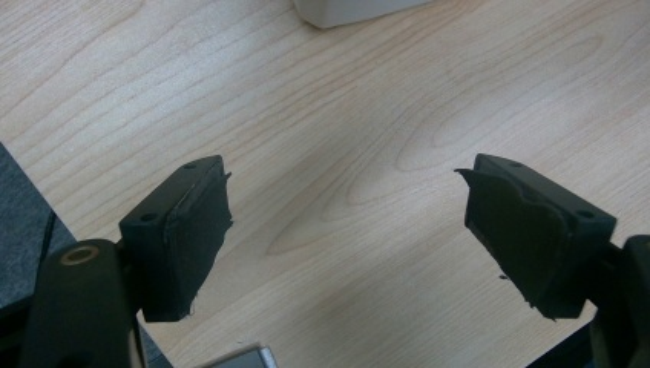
Q1. How far do you reckon the spot at (x=583, y=169) is from the spot at (x=430, y=66) in centimetres? A rough figure will do.
A1. 10

Q2. What's the z-distance of the spot at (x=235, y=115) from the camera in centimetres? A rough figure will do.
A2. 16

Q3. Quick one: the spot at (x=62, y=316) or the spot at (x=430, y=66), which is farther out from the camera?
A3. spot at (x=430, y=66)

Q4. Camera distance of the spot at (x=307, y=249) in centimetres? A rough figure will do.
A4. 17

Q5. Given the spot at (x=583, y=169) and the spot at (x=186, y=293), return the one closer to the camera.
A5. spot at (x=186, y=293)

